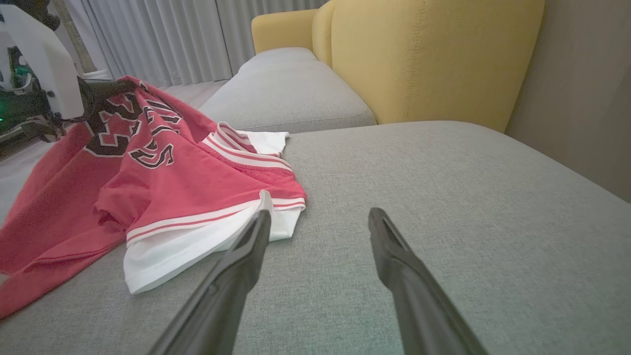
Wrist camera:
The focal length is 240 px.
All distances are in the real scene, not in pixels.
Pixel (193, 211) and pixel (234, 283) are 0.184 metres apart.
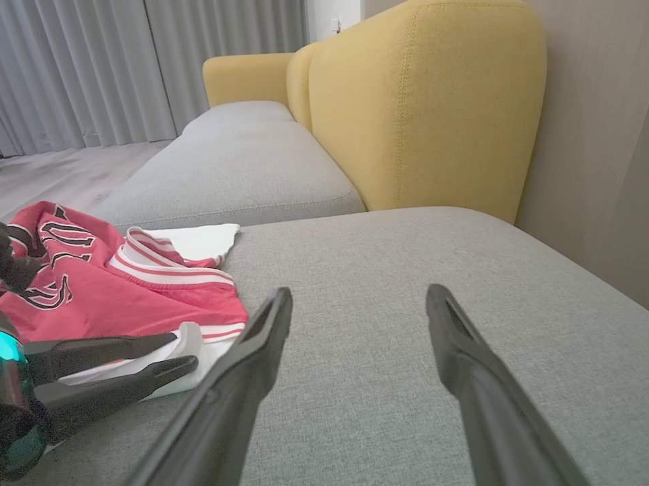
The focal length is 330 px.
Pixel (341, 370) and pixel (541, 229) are 0.616 metres apart.
